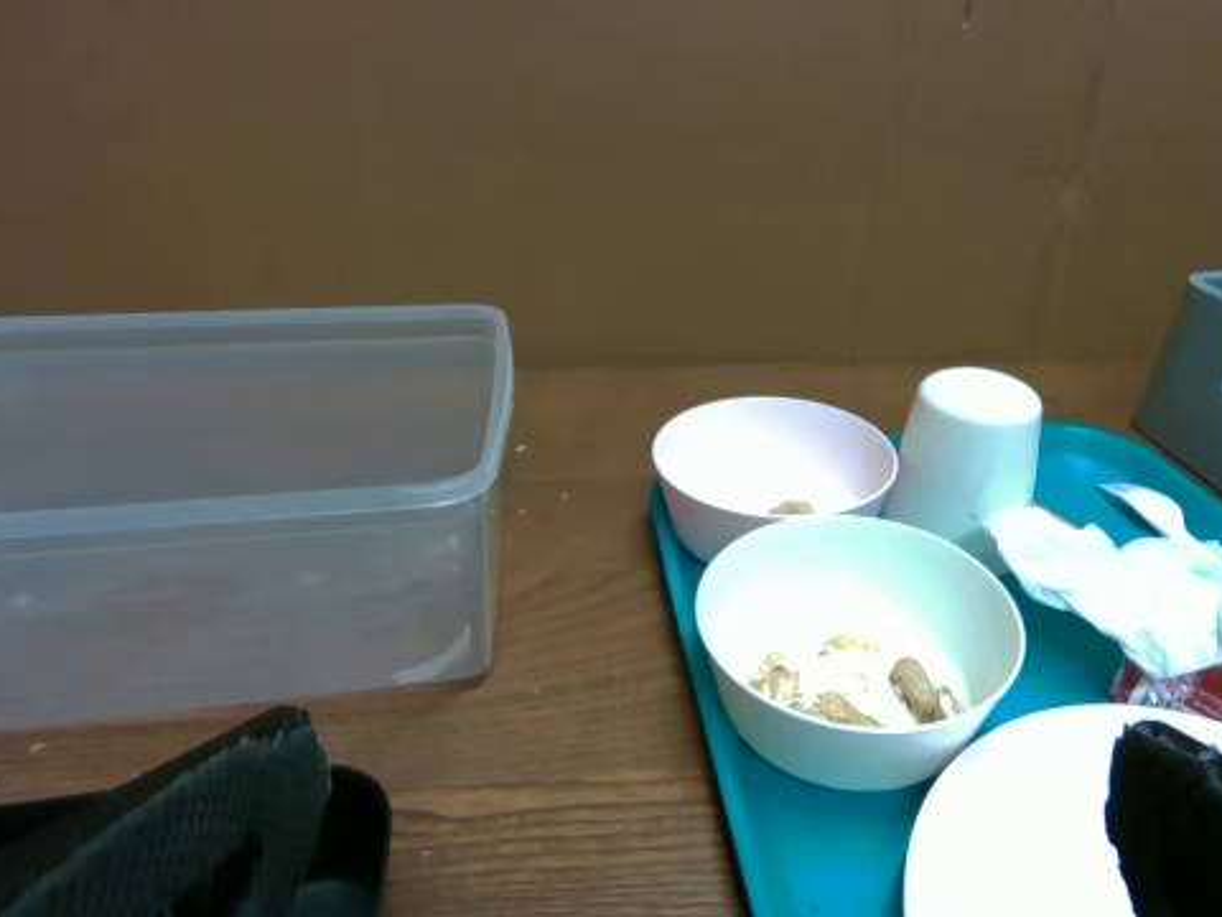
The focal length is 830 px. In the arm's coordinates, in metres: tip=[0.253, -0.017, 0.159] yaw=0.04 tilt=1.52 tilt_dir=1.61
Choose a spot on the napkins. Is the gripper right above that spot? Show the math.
Napkins: pixel (1202, 599)
Where the gripper would land: below the picture
Offset right in the picture ~ 0.194 m
Offset up in the picture ~ 0.186 m
Picture right, in the arm's axes = (cos(yaw), sin(yaw)) = (cos(0.04), sin(0.04)) = (0.999, 0.040)
Picture up, in the arm's axes = (-sin(yaw), cos(yaw)) = (-0.040, 0.999)
Move = offset right * picture right + offset up * picture up = 0.194 * (0.999, 0.040) + 0.186 * (-0.040, 0.999) = (0.186, 0.194) m
Goal = tip + move = (0.253, -0.017) + (0.186, 0.194) = (0.439, 0.177) m
Length of the move = sqrt(0.186**2 + 0.194**2) = 0.269 m
Lined up (within 0.02 m)? 0.269 >= 0.02, so no
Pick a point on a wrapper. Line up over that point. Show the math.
Wrapper: pixel (1202, 689)
Where the gripper would land: below the picture
Offset right in the picture ~ 0.185 m
Offset up in the picture ~ 0.158 m
Picture right, in the arm's axes = (cos(yaw), sin(yaw)) = (cos(0.04), sin(0.04)) = (0.999, 0.040)
Picture up, in the arm's axes = (-sin(yaw), cos(yaw)) = (-0.040, 0.999)
Move = offset right * picture right + offset up * picture up = 0.185 * (0.999, 0.040) + 0.158 * (-0.040, 0.999) = (0.178, 0.165) m
Goal = tip + move = (0.253, -0.017) + (0.178, 0.165) = (0.431, 0.148) m
Length of the move = sqrt(0.178**2 + 0.165**2) = 0.243 m
Lined up to begin with (within 0.02 m)? 0.243 >= 0.02, so no
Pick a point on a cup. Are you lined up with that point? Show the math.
Cup: pixel (968, 447)
Where the gripper would land: below the picture
Offset right in the picture ~ 0.117 m
Offset up in the picture ~ 0.265 m
Picture right, in the arm's axes = (cos(yaw), sin(yaw)) = (cos(0.04), sin(0.04)) = (0.999, 0.040)
Picture up, in the arm's axes = (-sin(yaw), cos(yaw)) = (-0.040, 0.999)
Move = offset right * picture right + offset up * picture up = 0.117 * (0.999, 0.040) + 0.265 * (-0.040, 0.999) = (0.106, 0.269) m
Goal = tip + move = (0.253, -0.017) + (0.106, 0.269) = (0.359, 0.252) m
Length of the move = sqrt(0.106**2 + 0.269**2) = 0.289 m
Lined up (within 0.02 m)? 0.289 >= 0.02, so no
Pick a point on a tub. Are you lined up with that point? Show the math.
Tub: pixel (212, 510)
Where the gripper would land: below the picture
Offset right in the picture ~ -0.160 m
Offset up in the picture ~ 0.156 m
Picture right, in the arm's axes = (cos(yaw), sin(yaw)) = (cos(0.04), sin(0.04)) = (0.999, 0.040)
Picture up, in the arm's axes = (-sin(yaw), cos(yaw)) = (-0.040, 0.999)
Move = offset right * picture right + offset up * picture up = -0.160 * (0.999, 0.040) + 0.156 * (-0.040, 0.999) = (-0.166, 0.149) m
Goal = tip + move = (0.253, -0.017) + (-0.166, 0.149) = (0.087, 0.132) m
Length of the move = sqrt((-0.166)**2 + 0.149**2) = 0.223 m
Lined up (within 0.02 m)? 0.223 >= 0.02, so no
